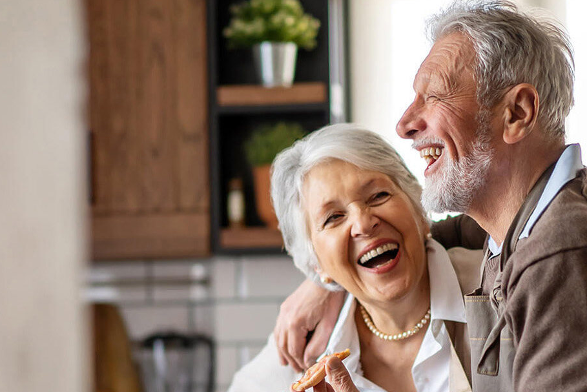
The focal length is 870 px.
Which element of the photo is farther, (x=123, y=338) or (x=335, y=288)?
(x=123, y=338)

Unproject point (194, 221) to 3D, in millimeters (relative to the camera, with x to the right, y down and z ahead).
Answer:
(-352, 90, 3121)

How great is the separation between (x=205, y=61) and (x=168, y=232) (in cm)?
62

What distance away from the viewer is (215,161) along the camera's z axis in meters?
3.09

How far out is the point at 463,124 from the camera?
4.58 feet

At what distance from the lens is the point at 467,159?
1376 millimetres

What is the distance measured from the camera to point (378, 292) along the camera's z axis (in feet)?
5.70

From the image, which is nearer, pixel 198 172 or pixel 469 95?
pixel 469 95

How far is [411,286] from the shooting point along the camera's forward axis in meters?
1.73

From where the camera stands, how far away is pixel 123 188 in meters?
3.19

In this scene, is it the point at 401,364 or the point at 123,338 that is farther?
the point at 123,338

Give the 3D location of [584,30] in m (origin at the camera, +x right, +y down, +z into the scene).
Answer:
(1.12, -0.64, 3.33)

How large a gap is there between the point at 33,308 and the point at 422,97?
3.75 ft

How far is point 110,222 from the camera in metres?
3.19

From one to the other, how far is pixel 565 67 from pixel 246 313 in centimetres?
189

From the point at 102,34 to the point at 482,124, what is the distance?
6.93 ft

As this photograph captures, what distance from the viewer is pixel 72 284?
46 centimetres

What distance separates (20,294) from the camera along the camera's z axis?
407 mm

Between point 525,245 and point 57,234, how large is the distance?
2.57ft

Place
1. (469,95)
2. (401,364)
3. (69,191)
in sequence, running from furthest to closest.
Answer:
(401,364), (469,95), (69,191)

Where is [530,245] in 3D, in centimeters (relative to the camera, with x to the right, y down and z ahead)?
(30, 6, 109)

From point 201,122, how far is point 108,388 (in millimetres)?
1031

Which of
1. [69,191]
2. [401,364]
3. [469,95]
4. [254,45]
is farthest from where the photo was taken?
[254,45]
